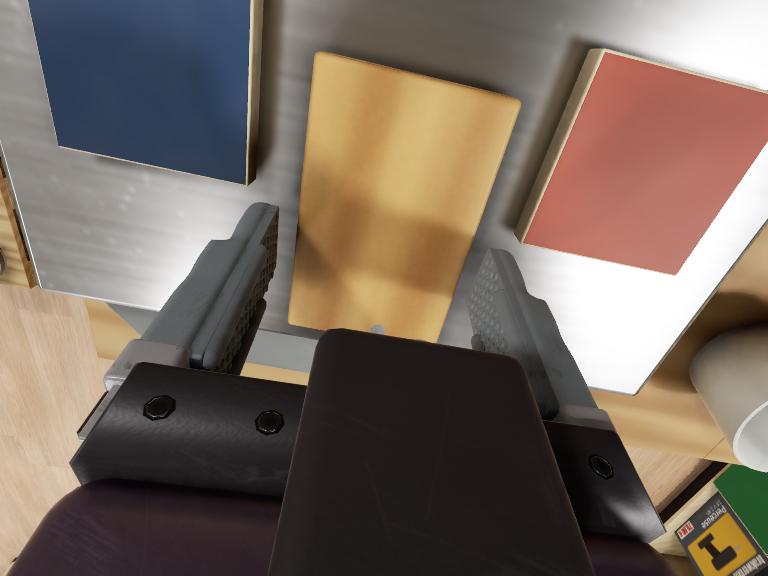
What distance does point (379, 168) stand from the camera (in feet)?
0.465

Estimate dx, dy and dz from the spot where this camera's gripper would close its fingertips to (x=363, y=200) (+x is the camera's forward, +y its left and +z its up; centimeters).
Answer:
(-1.0, 0.6, 2.0)

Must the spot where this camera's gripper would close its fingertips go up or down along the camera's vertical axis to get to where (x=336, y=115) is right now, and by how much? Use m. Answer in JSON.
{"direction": "up", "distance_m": 0.046}

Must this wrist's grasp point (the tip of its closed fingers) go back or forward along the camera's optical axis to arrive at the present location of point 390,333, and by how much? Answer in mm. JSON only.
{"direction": "forward", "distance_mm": 22}

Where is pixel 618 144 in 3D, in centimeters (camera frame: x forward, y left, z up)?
(13.9, -8.3, 5.1)

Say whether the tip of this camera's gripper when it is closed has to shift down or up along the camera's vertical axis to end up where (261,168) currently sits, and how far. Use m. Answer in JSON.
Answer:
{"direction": "up", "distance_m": 0.035}

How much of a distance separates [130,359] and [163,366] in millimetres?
15

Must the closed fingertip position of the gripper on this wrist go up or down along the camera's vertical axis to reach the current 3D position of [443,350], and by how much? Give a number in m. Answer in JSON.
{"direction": "down", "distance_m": 0.022}

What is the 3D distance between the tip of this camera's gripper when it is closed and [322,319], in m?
0.042

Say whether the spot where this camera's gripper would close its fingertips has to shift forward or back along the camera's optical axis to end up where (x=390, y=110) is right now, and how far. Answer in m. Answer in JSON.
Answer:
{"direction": "back", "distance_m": 0.026}

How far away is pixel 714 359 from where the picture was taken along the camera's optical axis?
31.4cm

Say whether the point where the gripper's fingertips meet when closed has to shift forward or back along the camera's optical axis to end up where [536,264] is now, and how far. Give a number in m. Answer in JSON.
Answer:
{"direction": "forward", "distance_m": 0.019}

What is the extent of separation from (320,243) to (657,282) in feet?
0.504

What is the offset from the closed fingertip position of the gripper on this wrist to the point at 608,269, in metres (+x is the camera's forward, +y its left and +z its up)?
(0.019, -0.103, -0.004)

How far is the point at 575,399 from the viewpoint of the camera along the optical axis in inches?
3.86

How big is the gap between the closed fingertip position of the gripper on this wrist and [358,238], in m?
0.011

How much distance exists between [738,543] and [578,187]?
223.2cm

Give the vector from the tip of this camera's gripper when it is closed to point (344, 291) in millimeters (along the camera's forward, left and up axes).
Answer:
(11, 15, -14)

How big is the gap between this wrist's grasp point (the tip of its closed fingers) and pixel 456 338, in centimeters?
6.8

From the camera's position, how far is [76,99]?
0.136m
